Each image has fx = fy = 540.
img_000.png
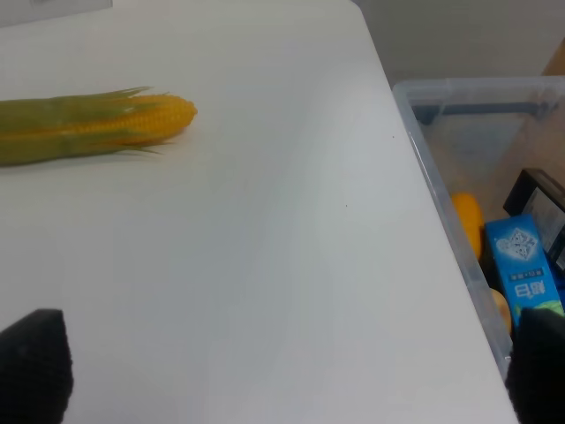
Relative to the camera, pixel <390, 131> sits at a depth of 55.5 cm.
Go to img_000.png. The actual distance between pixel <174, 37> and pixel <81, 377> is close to 38.4 cm.
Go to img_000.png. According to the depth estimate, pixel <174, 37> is 59.8 cm from the camera.
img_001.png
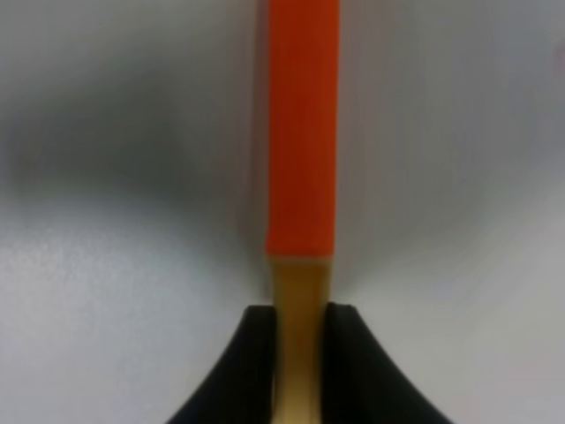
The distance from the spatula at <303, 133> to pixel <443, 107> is 4.4 cm.
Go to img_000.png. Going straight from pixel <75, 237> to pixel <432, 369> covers 29.3 cm.
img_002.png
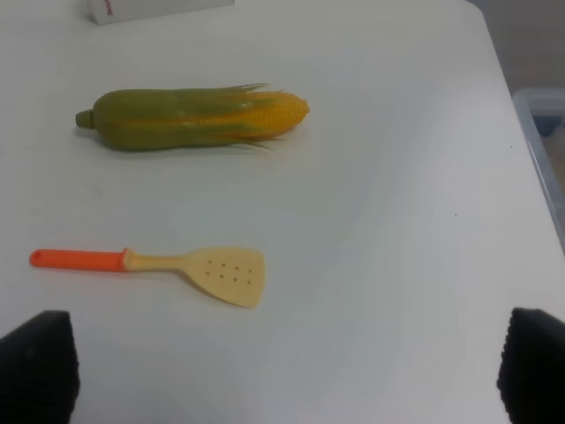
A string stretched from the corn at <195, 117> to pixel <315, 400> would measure 25.4 cm.
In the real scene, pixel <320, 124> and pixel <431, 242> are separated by 16.1 cm, point to point.
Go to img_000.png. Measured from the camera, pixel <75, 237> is 42.9 cm away.
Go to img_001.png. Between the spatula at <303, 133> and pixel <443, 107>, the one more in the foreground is the spatula at <303, 133>.
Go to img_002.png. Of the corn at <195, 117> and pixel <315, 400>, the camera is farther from the corn at <195, 117>.
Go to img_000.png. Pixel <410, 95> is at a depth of 62.4 cm.
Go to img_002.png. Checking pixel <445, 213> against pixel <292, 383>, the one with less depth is pixel <292, 383>.
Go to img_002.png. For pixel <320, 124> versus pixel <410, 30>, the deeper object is pixel <410, 30>.
